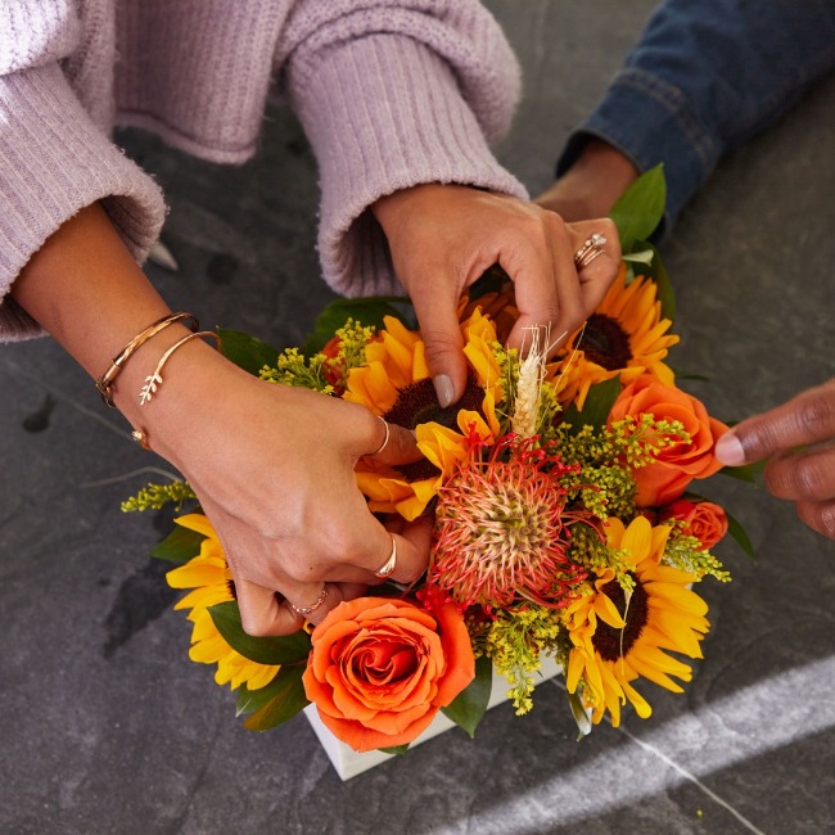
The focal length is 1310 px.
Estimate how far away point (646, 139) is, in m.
1.02
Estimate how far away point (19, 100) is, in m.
0.71
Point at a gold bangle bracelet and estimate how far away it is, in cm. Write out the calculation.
Pixel: (131, 348)
Opposite edges: (98, 388), (190, 314)
Apparent size = sqrt((190 - 98)**2 + (388 - 314)**2) = 118 px
Physical size ~ 6.2 cm
Depth = focal length * physical size / apparent size = 1310 * 6.2 / 118 = 68.8 cm
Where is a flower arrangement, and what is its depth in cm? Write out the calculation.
Pixel: (499, 509)
Opposite edges: (242, 699), (673, 386)
Apparent size = sqrt((673 - 242)**2 + (699 - 386)**2) = 533 px
Physical size ~ 27.3 cm
Depth = focal length * physical size / apparent size = 1310 * 27.3 / 533 = 67.1 cm
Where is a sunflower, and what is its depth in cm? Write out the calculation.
Pixel: (632, 624)
Opposite edges: (596, 722), (660, 527)
Apparent size = sqrt((660 - 596)**2 + (722 - 527)**2) = 205 px
Physical size ~ 10.5 cm
Depth = focal length * physical size / apparent size = 1310 * 10.5 / 205 = 67.1 cm
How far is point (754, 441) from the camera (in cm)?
68.6
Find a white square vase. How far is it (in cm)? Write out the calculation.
Pixel: (438, 725)
Opposite edges: (328, 755), (562, 671)
Apparent size = sqrt((562 - 328)**2 + (755 - 671)**2) = 249 px
Physical size ~ 15.0 cm
Depth = focal length * physical size / apparent size = 1310 * 15.0 / 249 = 78.9 cm
